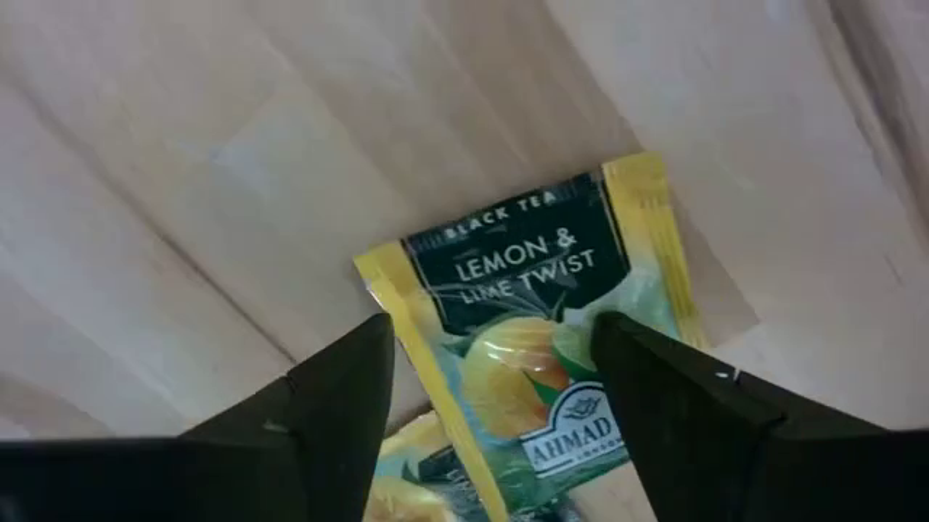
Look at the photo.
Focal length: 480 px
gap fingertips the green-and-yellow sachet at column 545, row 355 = 0.4 inches.
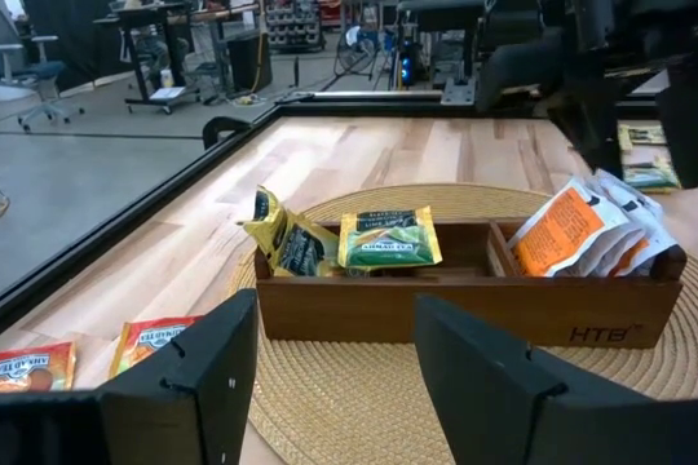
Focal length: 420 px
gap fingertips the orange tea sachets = 7.8 inches.
